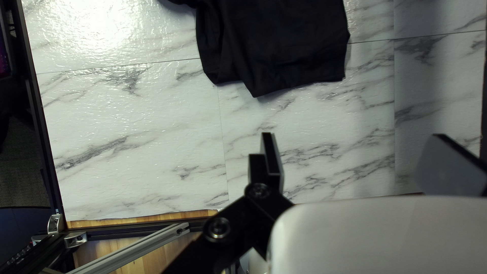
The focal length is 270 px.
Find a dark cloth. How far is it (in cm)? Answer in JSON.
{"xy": [273, 41], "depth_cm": 44.9}
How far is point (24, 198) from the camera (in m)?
1.44
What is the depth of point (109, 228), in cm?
49.5
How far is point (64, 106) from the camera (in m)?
0.47
